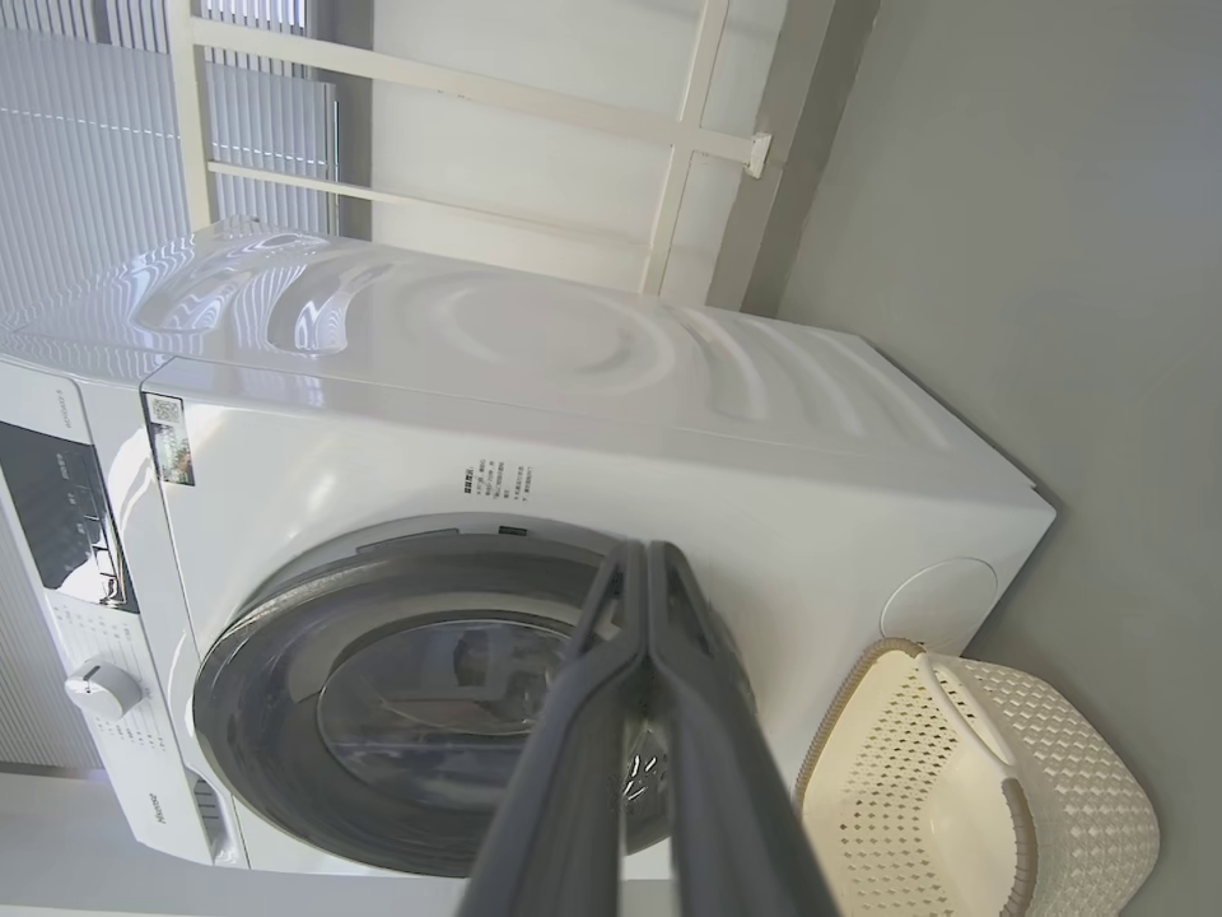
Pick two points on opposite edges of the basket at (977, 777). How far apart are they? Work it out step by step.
Actual size ≈ 26.7 cm
Edge pixels: (800, 776), (1134, 779)
Size in the image = √((1134 − 800)² + (779 − 776)²) = 334 px
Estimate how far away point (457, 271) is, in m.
0.65
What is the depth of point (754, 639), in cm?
52.9
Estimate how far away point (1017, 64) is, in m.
0.60
